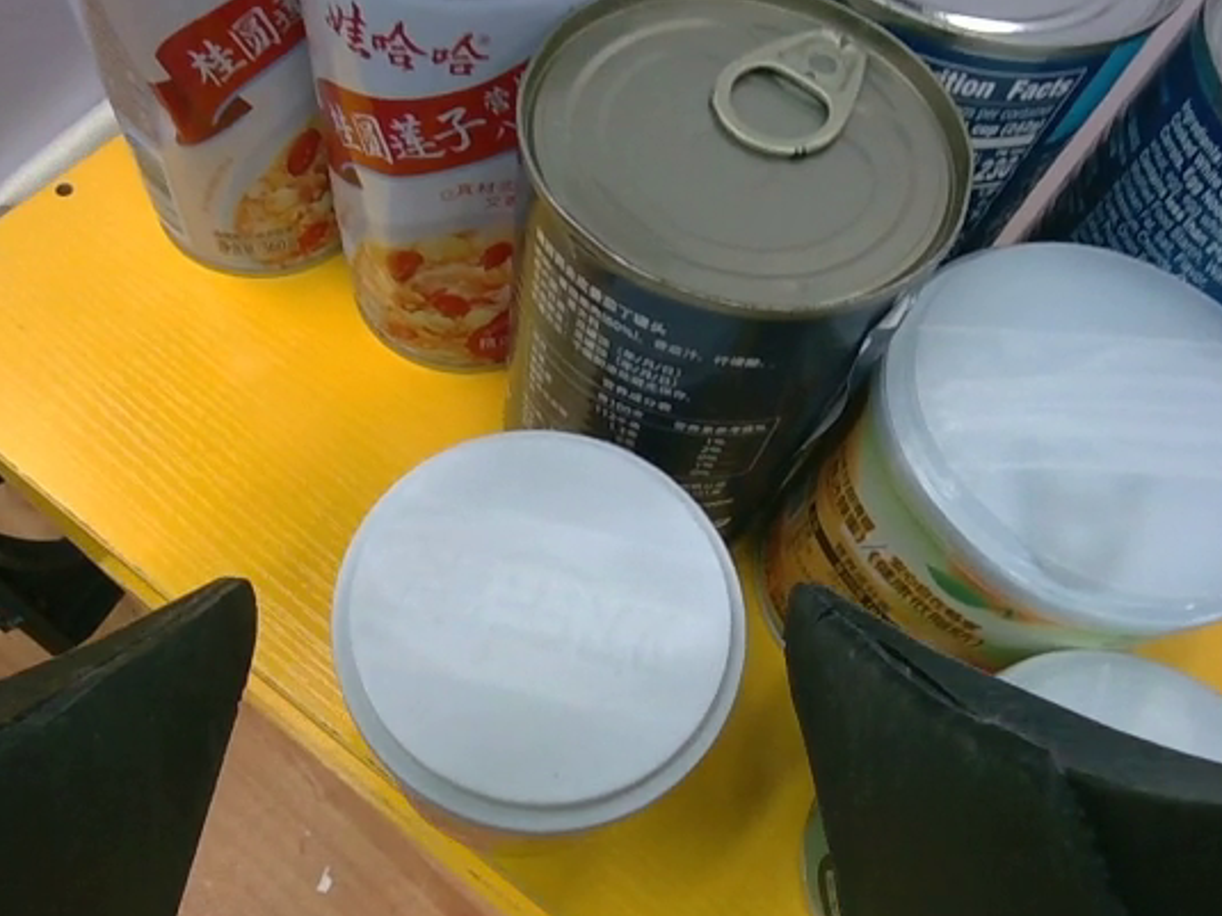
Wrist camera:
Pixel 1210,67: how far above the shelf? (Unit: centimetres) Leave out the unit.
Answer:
11.1
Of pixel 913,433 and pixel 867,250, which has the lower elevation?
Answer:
pixel 913,433
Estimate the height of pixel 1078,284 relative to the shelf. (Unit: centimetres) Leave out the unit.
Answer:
8.9
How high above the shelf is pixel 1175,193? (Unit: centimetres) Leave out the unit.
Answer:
9.5
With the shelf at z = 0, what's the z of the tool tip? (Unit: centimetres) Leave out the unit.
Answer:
6.5
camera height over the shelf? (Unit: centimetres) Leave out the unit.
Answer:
20.8
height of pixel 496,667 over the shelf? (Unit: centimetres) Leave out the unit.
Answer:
8.4
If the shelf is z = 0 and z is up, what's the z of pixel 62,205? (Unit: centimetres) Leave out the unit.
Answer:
0.0
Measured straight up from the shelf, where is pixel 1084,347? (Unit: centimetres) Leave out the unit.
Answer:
8.8
